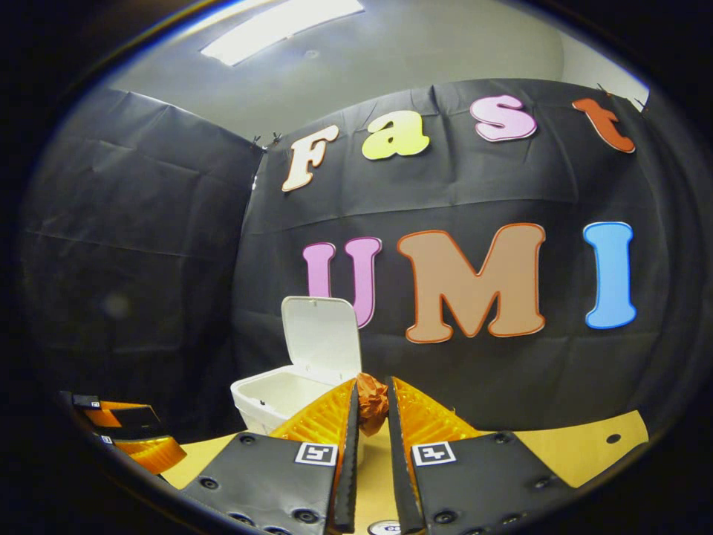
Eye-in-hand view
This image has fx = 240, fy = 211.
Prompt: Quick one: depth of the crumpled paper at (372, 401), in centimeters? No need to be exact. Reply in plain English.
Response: Looking through the camera, the crumpled paper at (372, 401) is about 11 centimeters away.

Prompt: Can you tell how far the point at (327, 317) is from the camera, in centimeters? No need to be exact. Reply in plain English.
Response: Along the camera's viewing axis, the point at (327, 317) is 44 centimeters out.

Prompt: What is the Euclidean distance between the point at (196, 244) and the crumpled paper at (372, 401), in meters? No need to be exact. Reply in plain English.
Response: The 3D distance between the point at (196, 244) and the crumpled paper at (372, 401) comes to 1.04 meters.

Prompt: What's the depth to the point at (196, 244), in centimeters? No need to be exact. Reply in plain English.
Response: The range from the camera to the point at (196, 244) is 87 centimeters.

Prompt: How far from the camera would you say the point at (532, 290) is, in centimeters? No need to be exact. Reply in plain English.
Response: The point at (532, 290) has a depth from the camera of 44 centimeters.

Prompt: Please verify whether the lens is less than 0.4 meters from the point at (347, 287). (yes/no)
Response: No.

